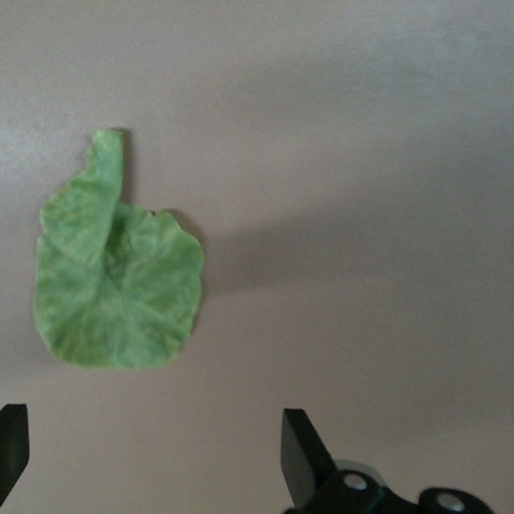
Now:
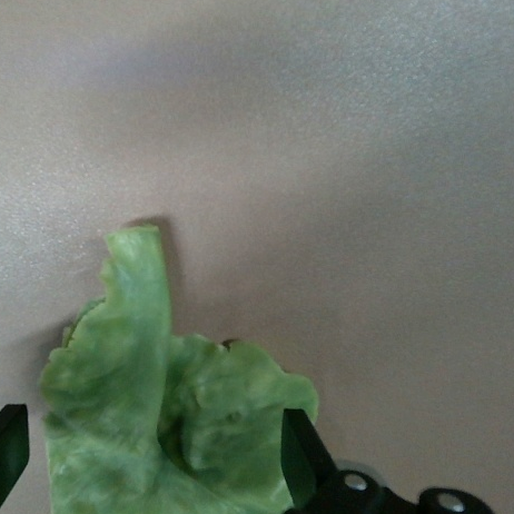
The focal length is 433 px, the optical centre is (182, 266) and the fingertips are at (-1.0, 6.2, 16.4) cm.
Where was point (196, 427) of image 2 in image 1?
[129, 262]
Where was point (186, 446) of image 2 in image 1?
[122, 274]
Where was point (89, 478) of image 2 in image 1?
[60, 285]
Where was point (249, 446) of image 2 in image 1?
[157, 279]
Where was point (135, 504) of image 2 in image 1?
[85, 303]
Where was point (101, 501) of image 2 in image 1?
[65, 298]
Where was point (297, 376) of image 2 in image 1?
[190, 238]
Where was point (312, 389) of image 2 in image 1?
[200, 250]
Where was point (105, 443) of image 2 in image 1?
[72, 263]
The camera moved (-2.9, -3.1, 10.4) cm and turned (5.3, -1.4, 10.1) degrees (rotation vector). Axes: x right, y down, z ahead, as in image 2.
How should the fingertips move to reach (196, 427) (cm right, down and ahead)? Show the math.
In image 1: (129, 262)
Lens distortion: small
Without the rotation = (129, 262) rotated by (-5.3, 1.4, -10.1) degrees = (143, 310)
Shift in y = 310 - 427 = -117 px
Pixels from centre = 310 - 266 = 44 px
Depth = (focal length * move down - pixels from centre * move ahead) / shift = (433 * (-3.1) - 44 * 10.4) / (-117) = (-1342.3 - 457.6) / (-117) = -1799.9 / (-117) = 15.4 cm
Right of the camera = (x - centre x) * depth / focal length = (196 - 182) * 15.4 / 433 = 0.5 cm
Down from the camera = (y - centre y) * depth / focal length = (427 - 266) * 15.4 / 433 = 5.7 cm
From the fingertips = (right, down, depth) - fingertips = (0.5, 5.7, 15.4) - (-1.0, 6.2, 16.4) = (1.5, -0.5, -1.0) cm
If I closed now, would that point be between the fingertips? yes
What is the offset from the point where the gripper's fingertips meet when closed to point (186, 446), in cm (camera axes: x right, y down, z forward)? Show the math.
In image 1: (122, 274)
Lens distortion: small
Without the rotation = (122, 274) rotated by (-5.3, 1.4, -10.1) degrees = (138, 324)
Shift in y = 324 - 446 = -122 px
Pixels from centre = 324 - 266 = 58 px
Depth = (focal length * move down - pixels from centre * move ahead) / shift = (433 * (-3.1) - 58 * 10.4) / (-122) = (-1342.3 - 603.2) / (-122) = -1945.5 / (-122) = 15.9 cm
Right of the camera = (x - centre x) * depth / focal length = (186 - 182) * 15.9 / 433 = 0.1 cm
Down from the camera = (y - centre y) * depth / focal length = (446 - 266) * 15.9 / 433 = 6.6 cm
From the fingertips = (right, down, depth) - fingertips = (0.1, 6.6, 15.9) - (-1.0, 6.2, 16.4) = (1.1, 0.4, -0.5) cm
If I closed now, would that point be between the fingertips? yes
